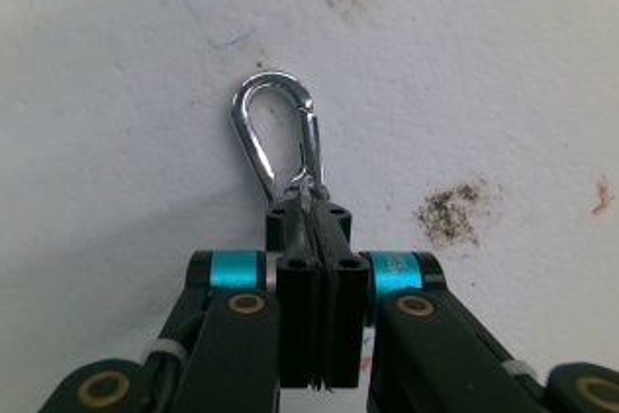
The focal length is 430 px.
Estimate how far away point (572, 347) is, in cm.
14.5
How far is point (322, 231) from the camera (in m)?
0.09
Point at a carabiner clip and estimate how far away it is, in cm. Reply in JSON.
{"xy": [273, 79], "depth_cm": 12.1}
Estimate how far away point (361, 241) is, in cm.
13.0
